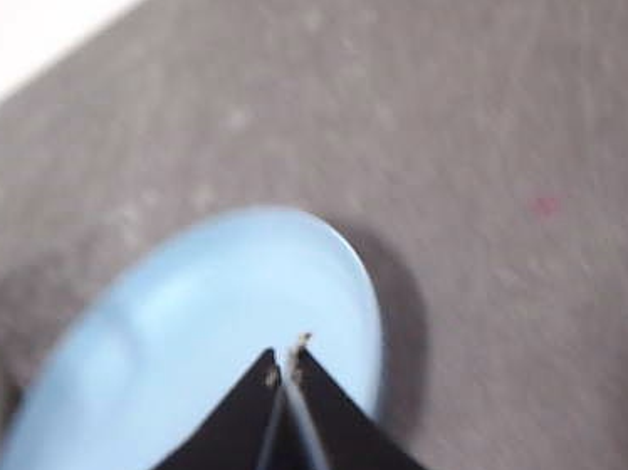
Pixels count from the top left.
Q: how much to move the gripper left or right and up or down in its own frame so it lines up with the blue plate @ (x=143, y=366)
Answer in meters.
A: 0.069 to the left; 0.128 down
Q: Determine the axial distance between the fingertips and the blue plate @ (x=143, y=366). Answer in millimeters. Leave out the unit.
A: 206
